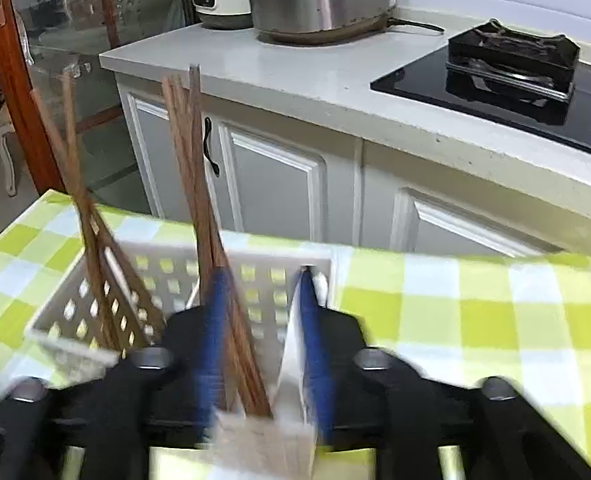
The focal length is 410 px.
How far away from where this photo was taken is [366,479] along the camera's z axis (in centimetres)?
25.2

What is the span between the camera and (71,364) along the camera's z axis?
7.34 inches

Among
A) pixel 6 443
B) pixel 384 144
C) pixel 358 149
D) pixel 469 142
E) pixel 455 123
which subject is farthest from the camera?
pixel 358 149

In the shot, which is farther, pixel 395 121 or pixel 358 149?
pixel 358 149

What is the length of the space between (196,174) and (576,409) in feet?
1.137

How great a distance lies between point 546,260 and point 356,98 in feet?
1.059

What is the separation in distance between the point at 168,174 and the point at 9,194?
62.74 inches

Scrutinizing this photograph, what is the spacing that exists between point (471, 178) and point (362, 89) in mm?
205

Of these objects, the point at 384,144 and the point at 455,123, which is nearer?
the point at 455,123

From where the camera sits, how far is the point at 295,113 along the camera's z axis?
57.2 cm

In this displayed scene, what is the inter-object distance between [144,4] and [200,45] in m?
0.486

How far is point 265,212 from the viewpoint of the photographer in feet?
2.662

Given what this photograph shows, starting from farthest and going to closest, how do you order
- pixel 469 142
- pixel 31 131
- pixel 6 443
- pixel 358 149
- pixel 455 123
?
pixel 31 131, pixel 358 149, pixel 455 123, pixel 469 142, pixel 6 443

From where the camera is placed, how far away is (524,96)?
0.507 m

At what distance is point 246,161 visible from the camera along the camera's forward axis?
30.02 inches

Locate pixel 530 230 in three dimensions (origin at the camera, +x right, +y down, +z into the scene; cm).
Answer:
(28.5, -0.3, 43.9)

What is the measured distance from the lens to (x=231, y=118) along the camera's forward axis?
0.720m

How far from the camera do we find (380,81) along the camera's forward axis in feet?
1.786

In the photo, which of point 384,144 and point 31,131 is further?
point 31,131

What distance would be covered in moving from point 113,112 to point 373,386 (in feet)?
4.435

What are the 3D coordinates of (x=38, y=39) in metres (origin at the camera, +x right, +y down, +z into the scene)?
(-0.718, -0.544, 0.882)

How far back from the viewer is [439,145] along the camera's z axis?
44.2 centimetres

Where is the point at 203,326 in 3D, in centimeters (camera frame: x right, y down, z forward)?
(-2.2, 2.2, 9.7)
